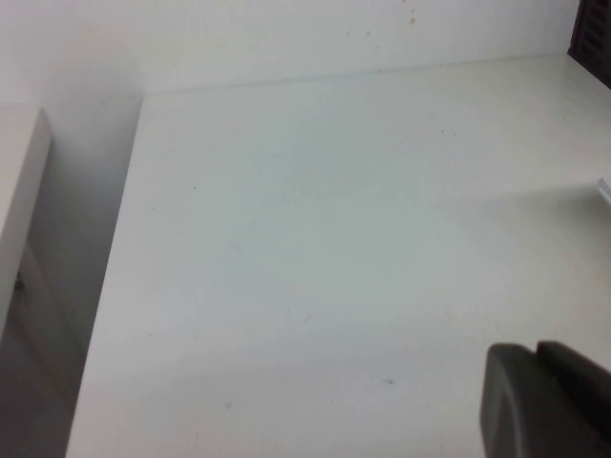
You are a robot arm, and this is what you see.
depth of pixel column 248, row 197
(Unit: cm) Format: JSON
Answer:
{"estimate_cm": 44.3}
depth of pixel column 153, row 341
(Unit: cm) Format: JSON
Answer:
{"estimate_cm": 33.9}
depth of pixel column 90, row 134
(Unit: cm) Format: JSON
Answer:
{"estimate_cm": 61.1}
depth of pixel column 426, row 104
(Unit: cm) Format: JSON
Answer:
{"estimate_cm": 53.9}
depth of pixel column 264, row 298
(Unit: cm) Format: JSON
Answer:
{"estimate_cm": 36.1}
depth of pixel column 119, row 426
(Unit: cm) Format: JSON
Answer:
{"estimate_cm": 29.6}
